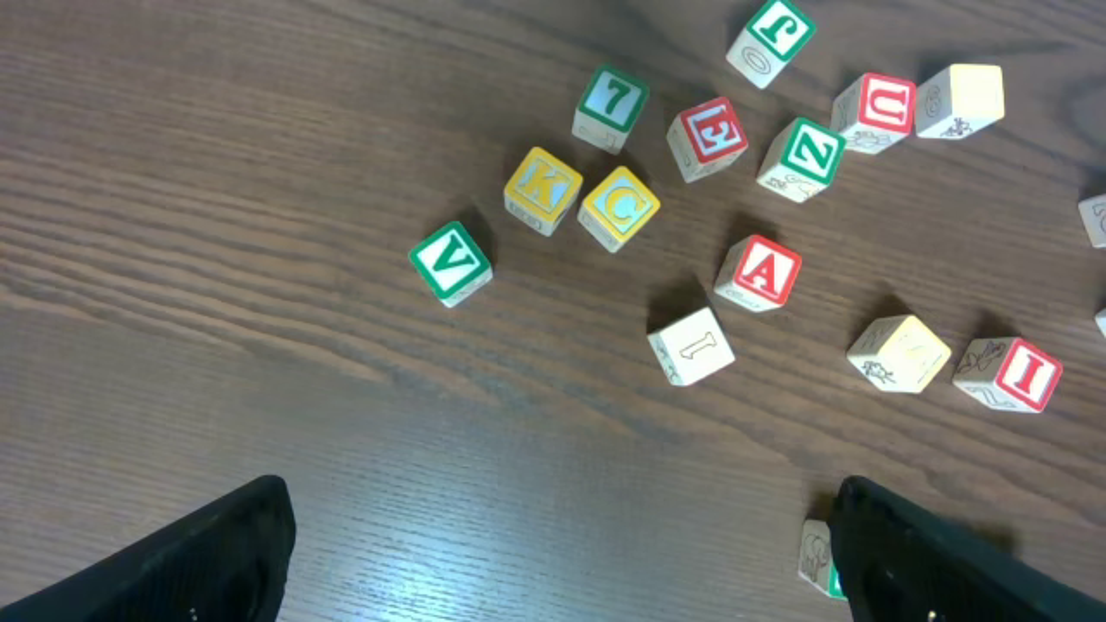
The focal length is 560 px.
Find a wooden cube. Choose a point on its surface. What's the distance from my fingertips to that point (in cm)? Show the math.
Where the fingertips would meet: at (551, 510), depth ≈ 9.5 cm
Wooden cube: at (901, 355), depth ≈ 28.5 cm
Forward = object depth - fingertip depth = 28.5 - 9.5 = 19.0 cm
Right of the fingertips ≈ 17.7 cm
Down from the fingertips ≈ -1.2 cm
Total distance = √(forward² + right² + down²) = √(19.0² + 17.7² + (-1.2)²) = 26.0 cm
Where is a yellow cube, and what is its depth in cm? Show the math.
Position in the image: (543, 187)
Opposite edges: (515, 174), (569, 209)
Span in the image = √((569 - 515)² + (209 - 174)²) = 64 px
True span ≈ 3.2 cm
Depth = focal length · true span / span in the image = 560 · 3.2 / 64 = 28.0 cm
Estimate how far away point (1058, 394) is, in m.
0.320
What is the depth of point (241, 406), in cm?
28.9
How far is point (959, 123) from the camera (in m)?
0.308
